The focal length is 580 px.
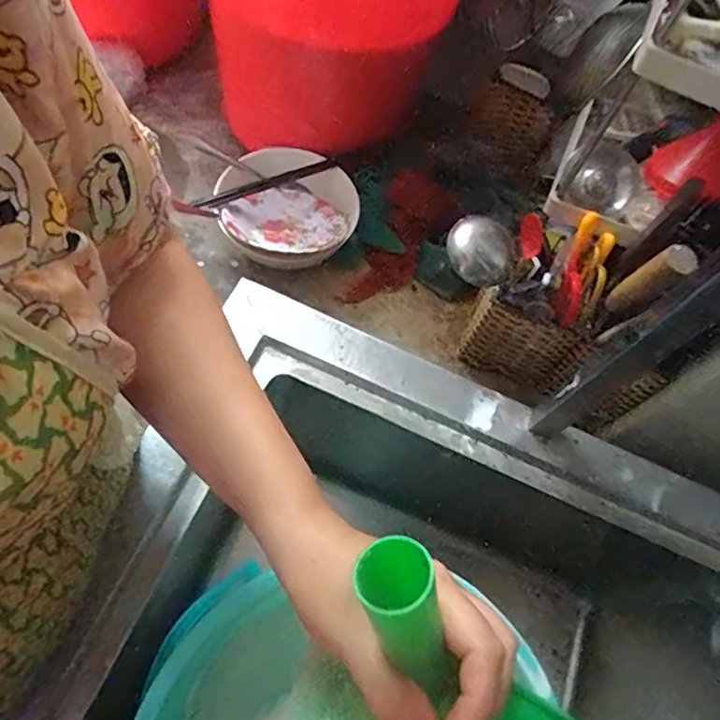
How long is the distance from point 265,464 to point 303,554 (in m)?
0.054

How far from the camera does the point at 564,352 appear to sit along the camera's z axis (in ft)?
2.030

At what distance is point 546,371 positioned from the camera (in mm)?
652

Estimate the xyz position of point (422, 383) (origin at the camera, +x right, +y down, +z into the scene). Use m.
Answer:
(0.063, 0.024, 0.589)

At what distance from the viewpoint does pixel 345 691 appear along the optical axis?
294 millimetres

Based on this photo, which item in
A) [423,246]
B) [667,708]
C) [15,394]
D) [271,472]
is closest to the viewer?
[15,394]

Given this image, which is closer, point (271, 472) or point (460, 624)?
point (460, 624)

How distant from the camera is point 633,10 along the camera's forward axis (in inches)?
24.96

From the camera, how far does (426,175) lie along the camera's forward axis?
75.3 centimetres

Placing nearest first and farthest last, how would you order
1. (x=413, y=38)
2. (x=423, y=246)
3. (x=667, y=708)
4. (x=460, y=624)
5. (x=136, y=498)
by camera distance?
(x=460, y=624) → (x=136, y=498) → (x=667, y=708) → (x=413, y=38) → (x=423, y=246)

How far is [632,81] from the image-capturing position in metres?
0.657

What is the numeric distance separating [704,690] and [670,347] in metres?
0.321

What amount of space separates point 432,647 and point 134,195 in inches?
10.35

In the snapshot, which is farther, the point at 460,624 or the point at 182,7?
the point at 182,7

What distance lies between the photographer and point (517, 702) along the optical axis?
0.910 ft

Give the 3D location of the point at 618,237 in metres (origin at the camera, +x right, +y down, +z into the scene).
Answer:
(0.271, -0.128, 0.605)

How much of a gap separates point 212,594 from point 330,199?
1.573 ft

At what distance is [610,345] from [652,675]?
33.0 centimetres

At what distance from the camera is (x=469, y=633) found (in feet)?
0.826

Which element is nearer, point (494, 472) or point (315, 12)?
point (494, 472)

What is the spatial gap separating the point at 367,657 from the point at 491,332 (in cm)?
46.4

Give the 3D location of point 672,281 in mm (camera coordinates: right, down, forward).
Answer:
(271, -68, 500)

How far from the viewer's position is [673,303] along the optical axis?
20.52 inches
